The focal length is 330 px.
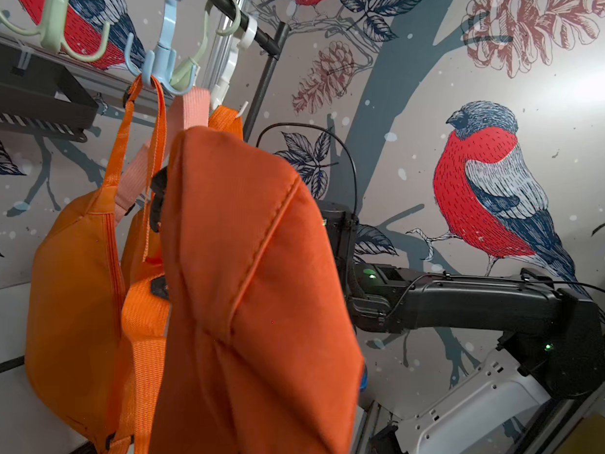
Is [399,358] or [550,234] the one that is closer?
[550,234]

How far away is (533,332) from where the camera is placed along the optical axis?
15.59 inches

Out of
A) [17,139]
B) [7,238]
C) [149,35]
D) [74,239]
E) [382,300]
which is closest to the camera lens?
[382,300]

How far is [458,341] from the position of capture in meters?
0.724

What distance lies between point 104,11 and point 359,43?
50.9 cm

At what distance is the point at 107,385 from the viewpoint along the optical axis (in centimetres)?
38.2

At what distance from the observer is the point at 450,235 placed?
706 millimetres

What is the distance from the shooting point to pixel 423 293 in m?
0.383

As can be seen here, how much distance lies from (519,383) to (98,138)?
85.4 cm

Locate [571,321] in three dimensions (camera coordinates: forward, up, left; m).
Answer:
(0.378, -0.098, -0.291)

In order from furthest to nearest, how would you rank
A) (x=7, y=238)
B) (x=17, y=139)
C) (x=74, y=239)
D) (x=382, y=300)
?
(x=7, y=238) > (x=17, y=139) > (x=74, y=239) > (x=382, y=300)

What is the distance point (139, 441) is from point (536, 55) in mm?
805

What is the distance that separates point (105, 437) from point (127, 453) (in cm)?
8.9

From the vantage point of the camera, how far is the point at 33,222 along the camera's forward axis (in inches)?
25.38

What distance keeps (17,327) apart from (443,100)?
88.4 cm

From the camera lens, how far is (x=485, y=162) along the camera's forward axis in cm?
67.2

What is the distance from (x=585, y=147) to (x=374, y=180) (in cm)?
35.8

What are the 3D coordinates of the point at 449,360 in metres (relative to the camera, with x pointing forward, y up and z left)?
(0.734, -0.276, -0.319)

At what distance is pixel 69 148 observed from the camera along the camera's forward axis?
2.147 feet

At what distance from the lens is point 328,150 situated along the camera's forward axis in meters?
0.777

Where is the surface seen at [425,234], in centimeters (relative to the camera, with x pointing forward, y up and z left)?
(72.0, -1.7, -25.7)

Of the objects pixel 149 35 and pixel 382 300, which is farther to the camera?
pixel 149 35

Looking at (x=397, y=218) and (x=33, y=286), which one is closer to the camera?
(x=33, y=286)
